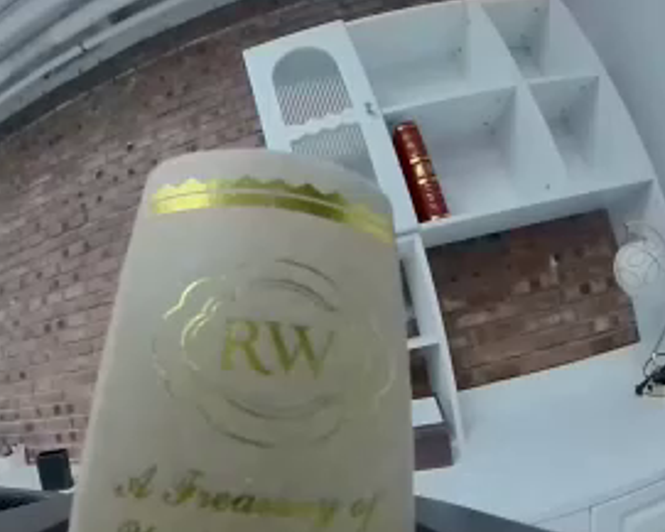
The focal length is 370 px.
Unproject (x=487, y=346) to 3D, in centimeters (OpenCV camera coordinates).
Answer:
(48.6, 24.2, 114.3)

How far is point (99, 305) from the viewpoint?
1232mm

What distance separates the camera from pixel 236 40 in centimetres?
141.9

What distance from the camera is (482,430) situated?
840 mm

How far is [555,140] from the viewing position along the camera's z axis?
1153 mm

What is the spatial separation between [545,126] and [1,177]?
225.3 centimetres

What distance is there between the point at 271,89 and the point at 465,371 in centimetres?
100.5

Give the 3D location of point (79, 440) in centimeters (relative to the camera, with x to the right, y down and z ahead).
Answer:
(-96.6, 69.2, 113.3)

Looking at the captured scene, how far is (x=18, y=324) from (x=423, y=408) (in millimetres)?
1629

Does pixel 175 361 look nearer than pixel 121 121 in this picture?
Yes

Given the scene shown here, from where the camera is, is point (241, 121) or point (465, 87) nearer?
point (465, 87)

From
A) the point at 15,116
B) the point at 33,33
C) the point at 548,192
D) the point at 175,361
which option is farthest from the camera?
the point at 15,116

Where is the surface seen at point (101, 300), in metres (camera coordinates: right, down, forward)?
(-0.879, 0.126, 1.234)

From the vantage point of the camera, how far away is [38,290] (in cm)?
125.5

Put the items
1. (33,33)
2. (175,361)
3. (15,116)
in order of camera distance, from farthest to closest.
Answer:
(15,116) → (33,33) → (175,361)

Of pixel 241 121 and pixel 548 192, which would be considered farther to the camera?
pixel 241 121

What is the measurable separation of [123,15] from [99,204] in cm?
87.1

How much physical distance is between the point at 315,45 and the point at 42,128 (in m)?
1.408

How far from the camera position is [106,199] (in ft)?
4.298

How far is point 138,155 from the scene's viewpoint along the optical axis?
1.339 meters

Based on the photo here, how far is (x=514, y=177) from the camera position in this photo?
1.144 metres

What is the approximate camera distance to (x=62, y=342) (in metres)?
1.210

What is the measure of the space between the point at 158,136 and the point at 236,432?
1562 mm
